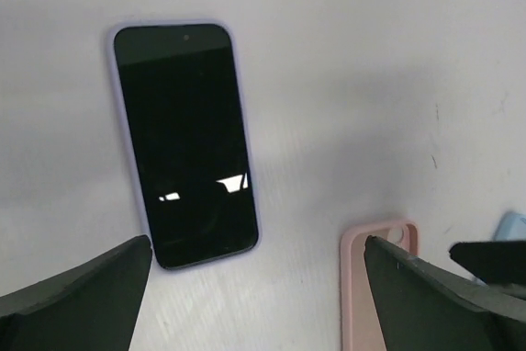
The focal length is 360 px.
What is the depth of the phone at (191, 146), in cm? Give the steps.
Real size ≈ 14.6 cm
Edges: (168, 26), (213, 259)
Size in pixels = √((213 - 168)² + (259 - 26)²) = 237 px
Depth = focal length · real size / size in pixels = 360 · 14.6 / 237 = 22.2 cm
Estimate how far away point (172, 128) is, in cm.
21.6
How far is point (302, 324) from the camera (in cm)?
28.7
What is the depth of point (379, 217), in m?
0.303
